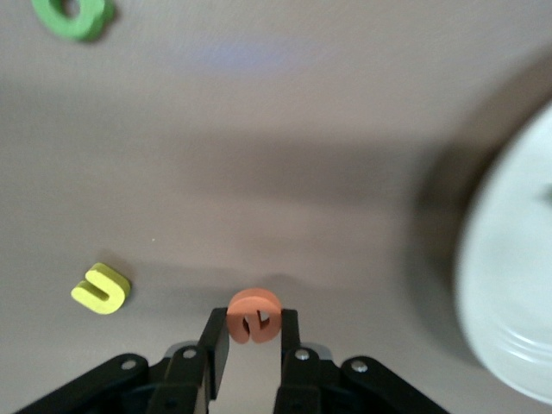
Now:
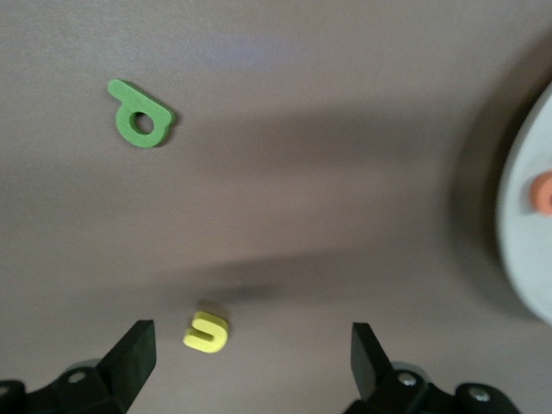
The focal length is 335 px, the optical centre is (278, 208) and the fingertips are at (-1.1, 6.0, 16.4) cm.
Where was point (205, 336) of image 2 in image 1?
[99, 294]
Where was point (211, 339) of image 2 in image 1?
[104, 298]
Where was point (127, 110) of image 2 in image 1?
out of view
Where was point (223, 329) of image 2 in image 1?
[122, 291]
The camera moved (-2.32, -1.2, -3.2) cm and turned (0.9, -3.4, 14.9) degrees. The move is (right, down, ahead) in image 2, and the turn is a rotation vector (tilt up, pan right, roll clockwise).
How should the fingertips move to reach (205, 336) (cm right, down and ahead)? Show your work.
Match in image 1: (99, 294)
Lens distortion: small
Corrected for the turn = (99, 294) rotated by (-0.9, 3.4, -14.9) degrees = (151, 337)
Parallax in x = 151 - 205 = -54 px
Pixels from centre = 151 - 278 = -127 px
Depth = (focal length * move right - pixels from centre * move ahead) / parallax = (335 * (-2.32) - (-127) * (-3.2)) / (-54) = (-777.2 - 406.4) / (-54) = -1183.6 / (-54) = 21.9 cm
Right of the camera = (x - centre x) * depth / focal length = (205 - 278) * 21.9 / 335 = -4.8 cm
Down from the camera = (y - centre y) * depth / focal length = (336 - 208) * 21.9 / 335 = 8.4 cm
Offset = (right, down, depth) - fingertips = (-4.8, 8.4, 21.9) - (-1.1, 6.0, 16.4) = (-3.7, 2.4, 5.5) cm
Would the fingertips close on that exact spot? no
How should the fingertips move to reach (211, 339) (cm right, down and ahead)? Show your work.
Match in image 1: (104, 298)
Lens distortion: small
Corrected for the turn = (104, 298) rotated by (-0.9, 3.4, -14.9) degrees = (156, 340)
Parallax in x = 156 - 211 = -55 px
Pixels from centre = 156 - 278 = -122 px
Depth = (focal length * move right - pixels from centre * move ahead) / parallax = (335 * (-2.32) - (-122) * (-3.2)) / (-55) = (-777.2 - 390.4) / (-55) = -1167.6 / (-55) = 21.2 cm
Right of the camera = (x - centre x) * depth / focal length = (211 - 278) * 21.2 / 335 = -4.2 cm
Down from the camera = (y - centre y) * depth / focal length = (339 - 208) * 21.2 / 335 = 8.3 cm
Offset = (right, down, depth) - fingertips = (-4.2, 8.3, 21.2) - (-1.1, 6.0, 16.4) = (-3.1, 2.3, 4.8) cm
Would the fingertips close on that exact spot? no
